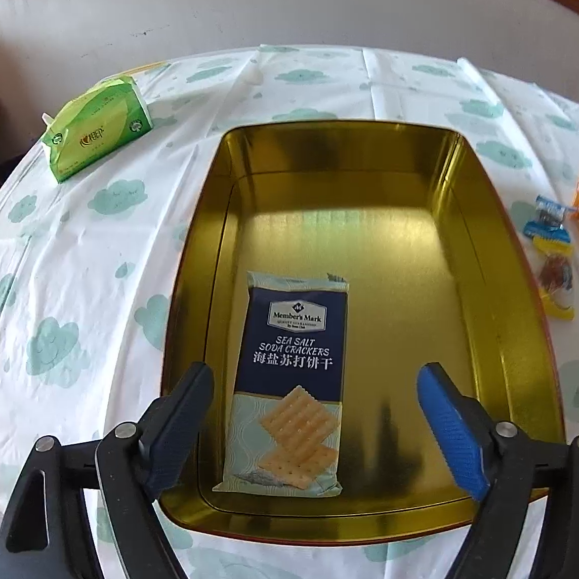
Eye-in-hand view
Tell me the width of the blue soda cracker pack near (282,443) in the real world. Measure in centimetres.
5.2 centimeters.
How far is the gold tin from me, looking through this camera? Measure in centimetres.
21.9 centimeters.
